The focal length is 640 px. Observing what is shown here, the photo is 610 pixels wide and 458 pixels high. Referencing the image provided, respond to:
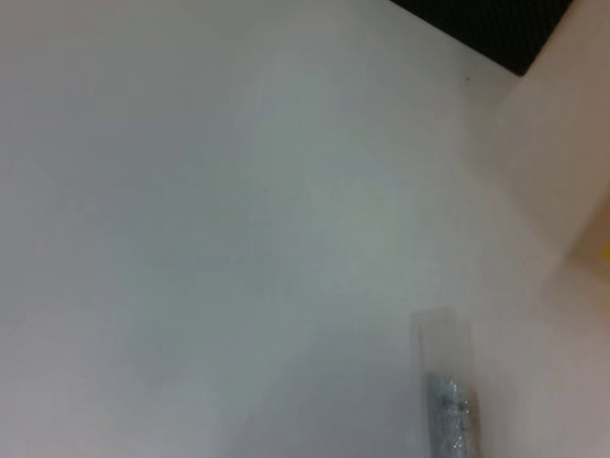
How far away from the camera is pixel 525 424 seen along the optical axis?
0.19 m

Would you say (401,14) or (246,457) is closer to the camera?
(246,457)

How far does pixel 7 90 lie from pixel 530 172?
0.18 metres

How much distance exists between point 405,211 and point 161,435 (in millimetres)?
103

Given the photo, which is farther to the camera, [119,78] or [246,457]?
[119,78]

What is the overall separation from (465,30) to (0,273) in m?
0.17

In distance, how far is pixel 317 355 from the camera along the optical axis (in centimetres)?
20.0

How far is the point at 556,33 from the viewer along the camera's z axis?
22.3cm

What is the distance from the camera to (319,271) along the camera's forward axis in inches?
8.12

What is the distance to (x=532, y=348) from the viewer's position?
199 mm

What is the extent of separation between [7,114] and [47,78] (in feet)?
0.06

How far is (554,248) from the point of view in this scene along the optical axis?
20.6 centimetres

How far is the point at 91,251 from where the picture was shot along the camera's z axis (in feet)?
0.69

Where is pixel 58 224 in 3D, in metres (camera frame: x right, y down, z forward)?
(-0.080, -0.002, 0.211)

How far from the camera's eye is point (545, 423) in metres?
0.19

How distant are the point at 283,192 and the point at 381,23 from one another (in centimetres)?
6.9

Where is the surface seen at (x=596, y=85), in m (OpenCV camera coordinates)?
(0.097, -0.048, 0.218)

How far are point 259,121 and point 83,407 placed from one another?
10.7 cm

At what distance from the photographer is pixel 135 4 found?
229 mm

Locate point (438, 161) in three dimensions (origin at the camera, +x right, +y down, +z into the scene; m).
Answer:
(0.044, -0.022, 0.213)
